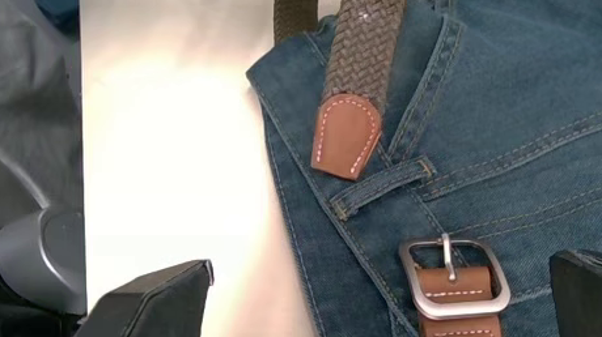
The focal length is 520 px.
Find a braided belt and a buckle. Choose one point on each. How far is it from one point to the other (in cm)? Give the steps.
Braided belt: at (361, 13), depth ~ 23.7 cm
Buckle: at (456, 278), depth ~ 21.0 cm
Gap across the image ~ 12.6 cm
Depth gap = 23.7 - 21.0 = 2.7 cm
Distance = sqrt(gap across the image**2 + depth gap**2) = sqrt(12.6**2 + 2.7**2) = 12.9 cm
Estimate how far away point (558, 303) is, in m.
0.101
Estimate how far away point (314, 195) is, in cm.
25.4
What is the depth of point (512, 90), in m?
0.267
